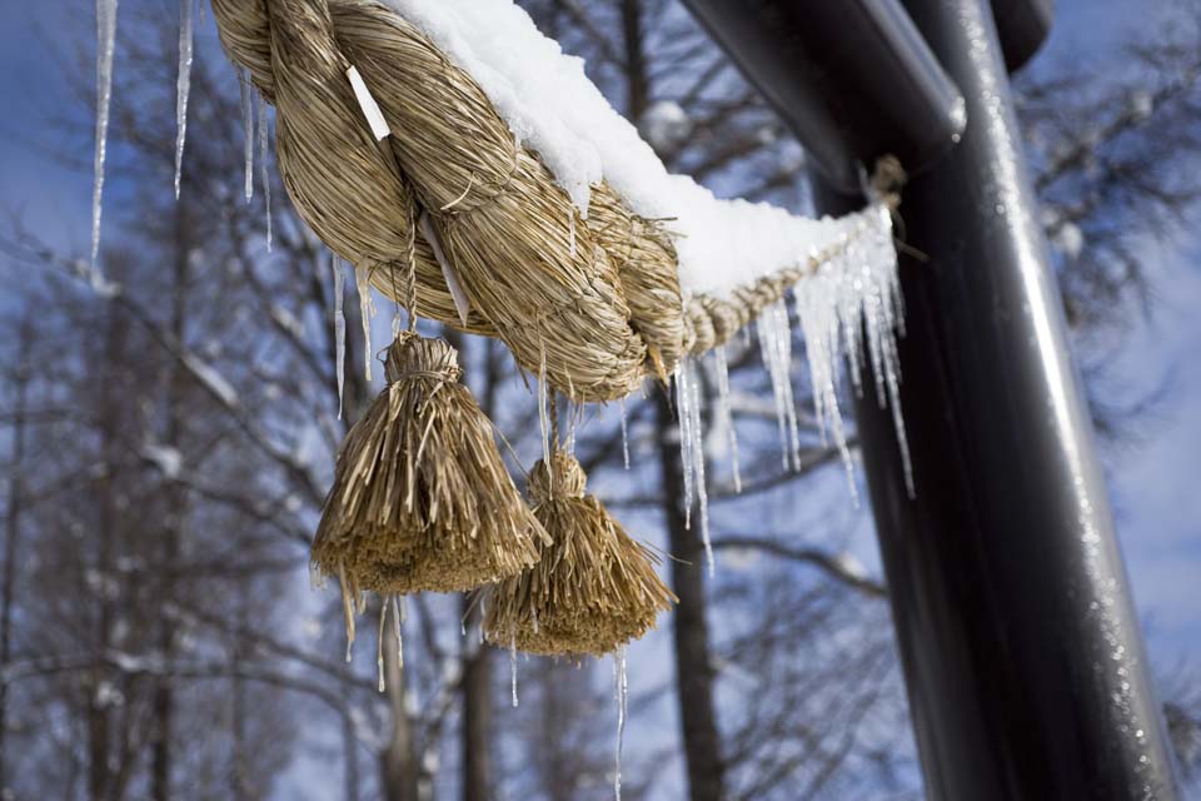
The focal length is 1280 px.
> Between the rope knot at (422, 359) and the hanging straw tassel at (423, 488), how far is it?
0.18 meters
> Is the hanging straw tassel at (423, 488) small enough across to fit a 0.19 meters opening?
No
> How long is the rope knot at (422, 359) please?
0.09 meters
